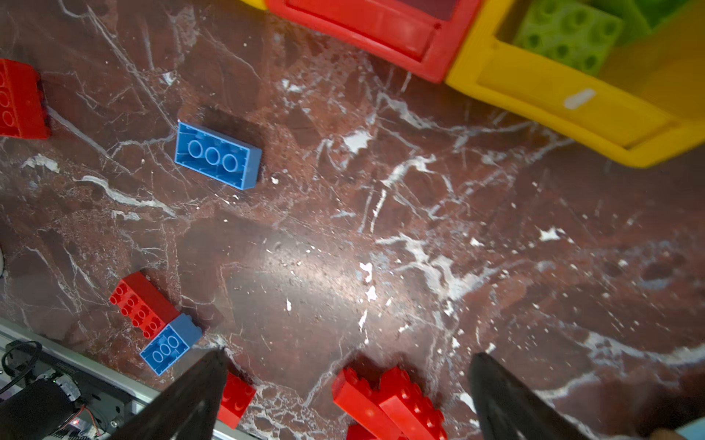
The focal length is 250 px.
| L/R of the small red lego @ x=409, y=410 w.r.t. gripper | Right. |
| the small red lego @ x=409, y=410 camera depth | 206 mm. |
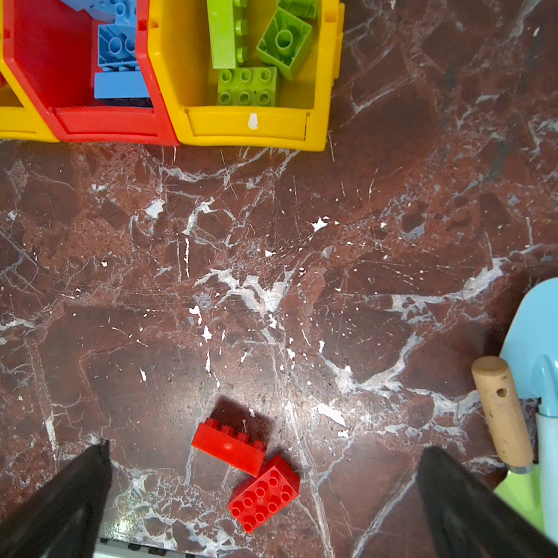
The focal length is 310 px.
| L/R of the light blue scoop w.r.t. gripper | Right. |
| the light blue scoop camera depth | 230 mm. |
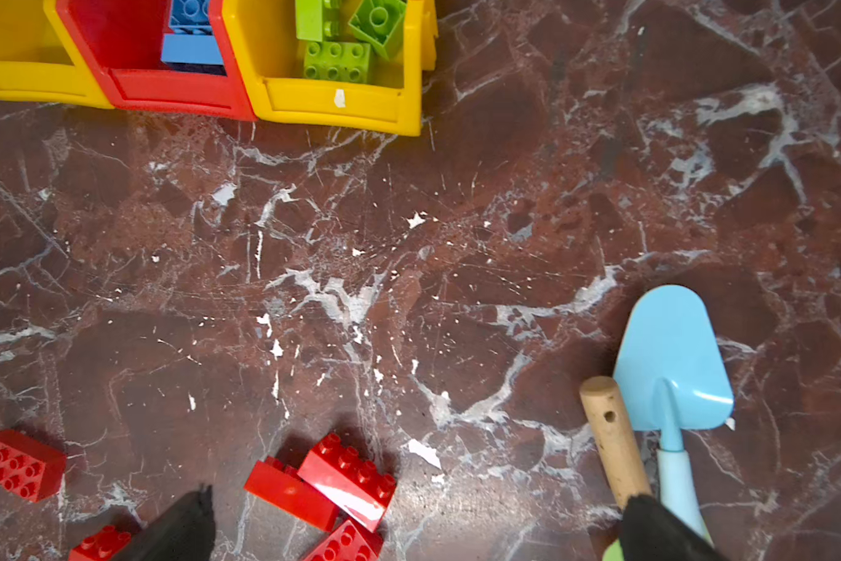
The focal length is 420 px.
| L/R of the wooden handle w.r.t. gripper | Right. |
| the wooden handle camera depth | 248 mm. |
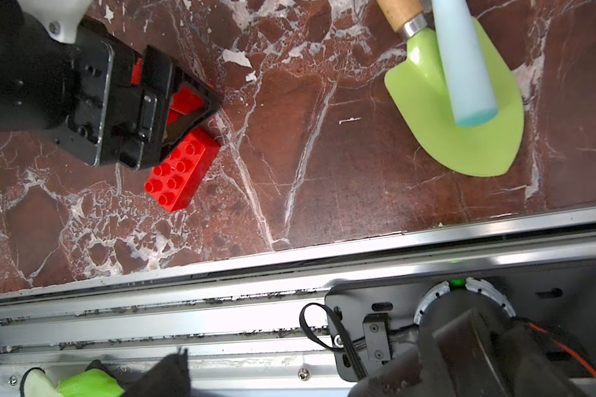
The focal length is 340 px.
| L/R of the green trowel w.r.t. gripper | Right. |
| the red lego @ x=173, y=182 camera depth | 268 mm. |
